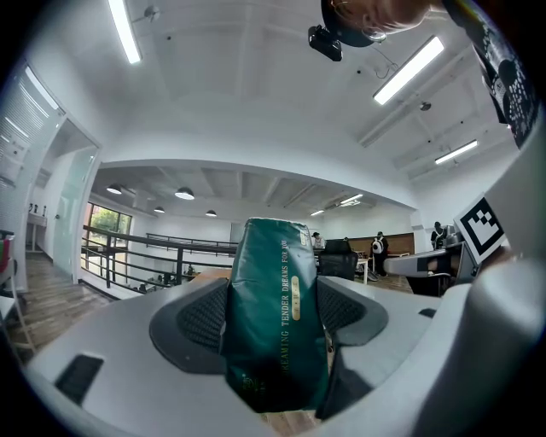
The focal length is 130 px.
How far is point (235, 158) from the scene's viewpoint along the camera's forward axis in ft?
5.578

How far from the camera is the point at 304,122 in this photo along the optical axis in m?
2.193

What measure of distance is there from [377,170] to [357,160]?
716mm

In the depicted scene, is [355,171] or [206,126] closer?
[206,126]

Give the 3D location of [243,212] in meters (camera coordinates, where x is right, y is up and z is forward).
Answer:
(-1.482, 0.280, 6.703)

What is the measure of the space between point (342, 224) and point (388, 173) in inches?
142.98

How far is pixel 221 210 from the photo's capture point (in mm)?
6405

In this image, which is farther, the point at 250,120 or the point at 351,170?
the point at 351,170

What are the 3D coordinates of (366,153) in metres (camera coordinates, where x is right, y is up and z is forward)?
(2.304, 1.563, 2.524)

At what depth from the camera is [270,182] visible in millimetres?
5303

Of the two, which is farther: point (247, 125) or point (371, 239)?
point (371, 239)

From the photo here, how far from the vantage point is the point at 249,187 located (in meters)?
5.711

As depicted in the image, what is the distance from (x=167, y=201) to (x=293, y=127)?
6.806 metres

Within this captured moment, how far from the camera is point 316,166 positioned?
6.602 ft

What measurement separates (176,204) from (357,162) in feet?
24.781

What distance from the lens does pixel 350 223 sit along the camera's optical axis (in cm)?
555.4

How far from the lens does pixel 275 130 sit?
199.0 cm

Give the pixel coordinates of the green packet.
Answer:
(277, 316)
